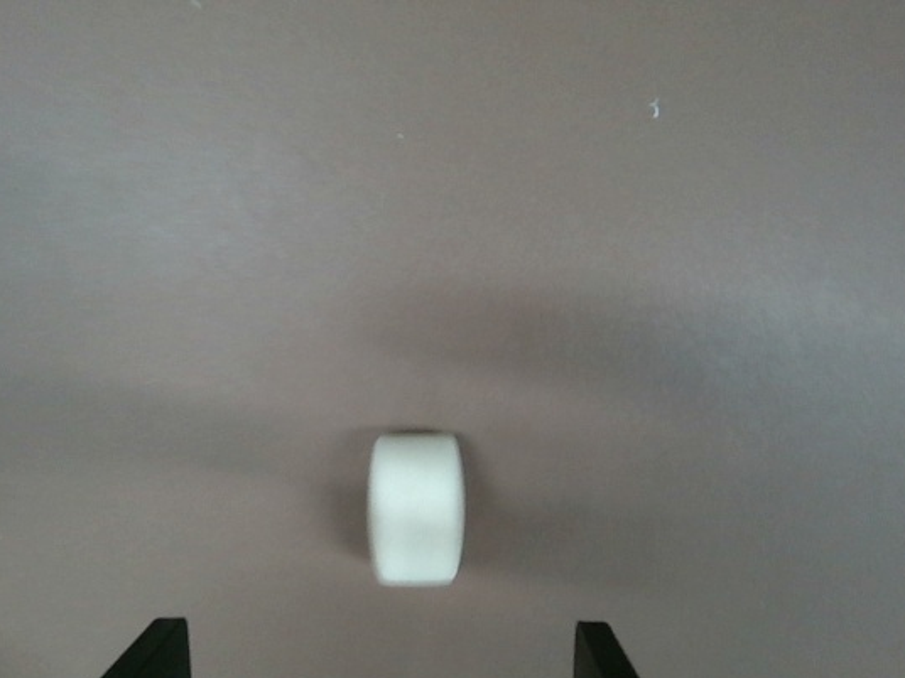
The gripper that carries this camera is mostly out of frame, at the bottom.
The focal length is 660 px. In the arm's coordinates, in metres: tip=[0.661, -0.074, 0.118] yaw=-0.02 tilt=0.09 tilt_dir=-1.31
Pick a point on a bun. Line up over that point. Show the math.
Bun: at (417, 508)
Spot straight below the gripper: (389, 534)
Error right in the image ≈ 0.011 m
Error up in the image ≈ 0.010 m
Image right, in the arm's axes = (cos(yaw), sin(yaw)) = (cos(-0.02), sin(-0.02)) = (1.000, -0.020)
Image up, in the arm's axes = (-sin(yaw), cos(yaw)) = (0.020, 1.000)
Move = error right × image right + error up × image up = 0.011 × (1.000, -0.020) + 0.010 × (0.020, 1.000) = (0.011, 0.010) m
Goal = tip + move = (0.661, -0.074) + (0.011, 0.010) = (0.672, -0.064) m
Length of the move = √(0.011² + 0.010²) = 0.015 m
Lined up before moving (within 0.02 m)? 0.015 < 0.02, so yes
